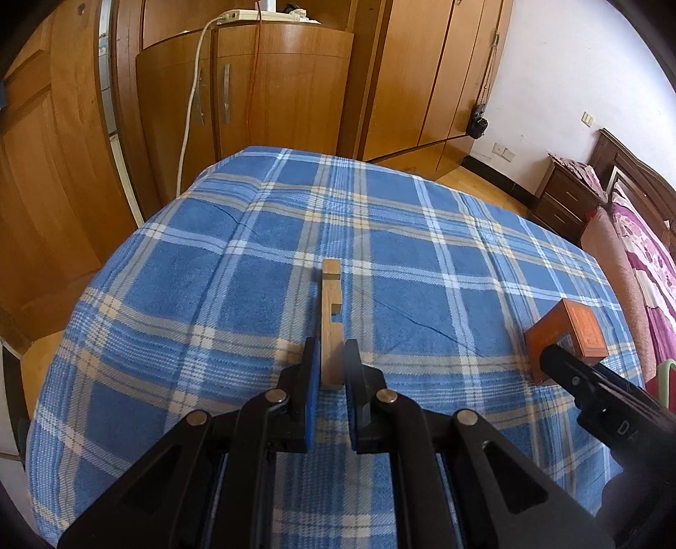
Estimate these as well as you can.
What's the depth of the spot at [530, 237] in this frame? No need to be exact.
24 cm

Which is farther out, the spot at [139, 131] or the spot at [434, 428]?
The spot at [139, 131]

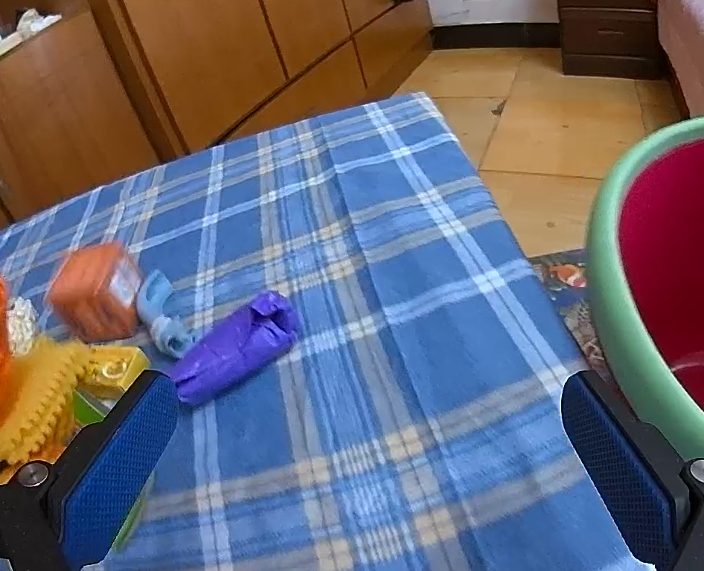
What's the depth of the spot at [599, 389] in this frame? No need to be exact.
9 cm

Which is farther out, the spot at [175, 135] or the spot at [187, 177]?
The spot at [175, 135]

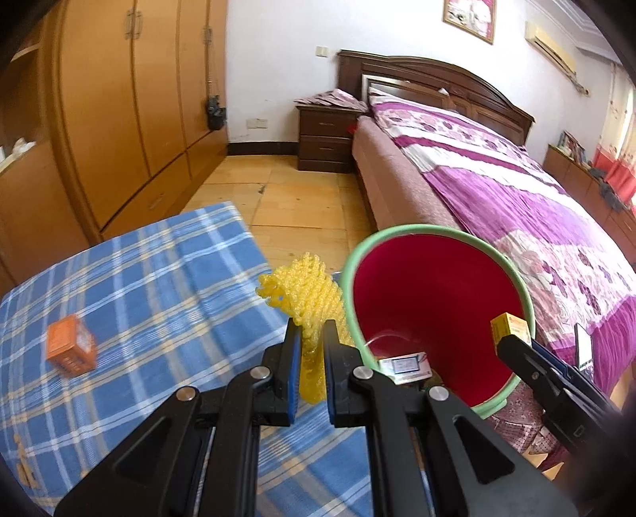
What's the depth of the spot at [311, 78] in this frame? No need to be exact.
154 cm

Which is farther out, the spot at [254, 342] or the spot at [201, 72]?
The spot at [201, 72]

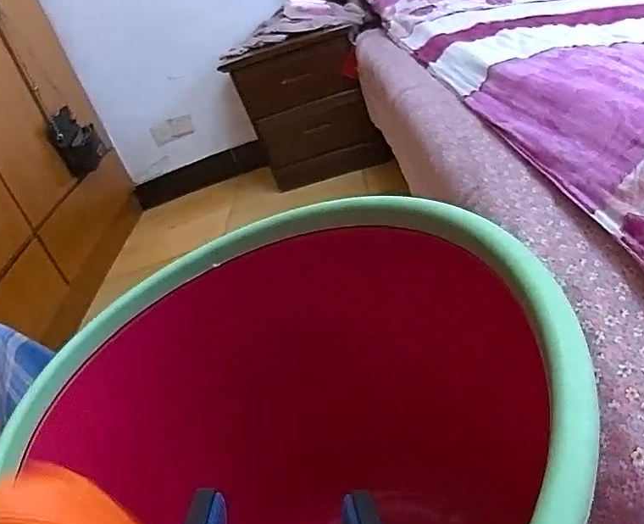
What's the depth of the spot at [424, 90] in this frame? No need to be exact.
91 cm

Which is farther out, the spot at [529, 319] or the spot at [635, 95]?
The spot at [635, 95]

